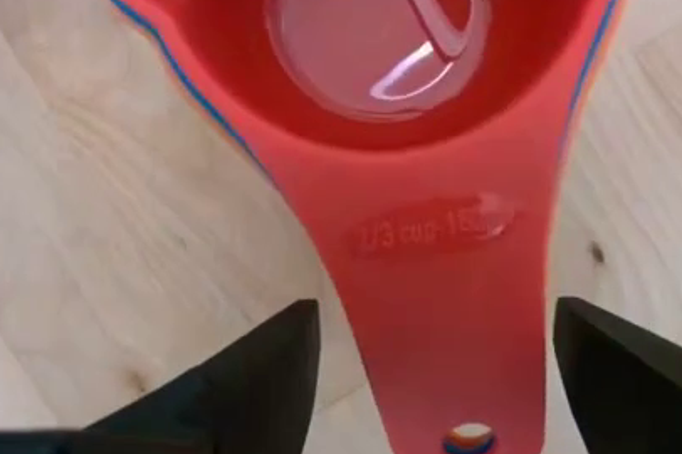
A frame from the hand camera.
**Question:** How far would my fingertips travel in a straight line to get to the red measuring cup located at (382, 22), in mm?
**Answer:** 66 mm

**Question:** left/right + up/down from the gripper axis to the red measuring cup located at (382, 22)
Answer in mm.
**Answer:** 11 mm to the left; 56 mm up

